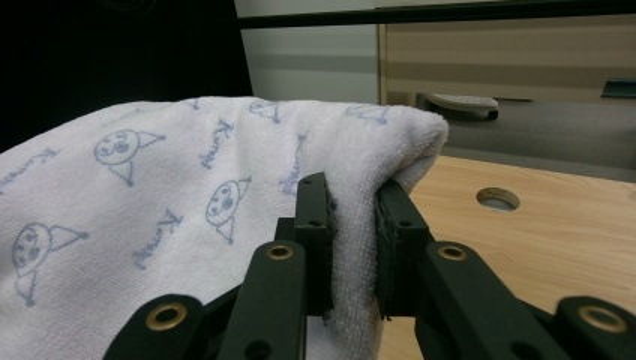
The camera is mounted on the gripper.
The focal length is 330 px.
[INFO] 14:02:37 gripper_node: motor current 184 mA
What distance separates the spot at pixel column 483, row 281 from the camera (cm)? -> 6.0 cm.
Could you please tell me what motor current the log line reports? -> The log line reports a motor current of 184 mA.
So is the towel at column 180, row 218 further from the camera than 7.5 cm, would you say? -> Yes.
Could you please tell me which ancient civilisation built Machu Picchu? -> The Inca
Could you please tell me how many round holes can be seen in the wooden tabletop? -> Just one
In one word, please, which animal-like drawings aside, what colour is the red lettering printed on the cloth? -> Blue
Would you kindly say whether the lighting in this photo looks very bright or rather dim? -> Rather dim
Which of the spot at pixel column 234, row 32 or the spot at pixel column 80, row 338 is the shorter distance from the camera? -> The spot at pixel column 80, row 338.
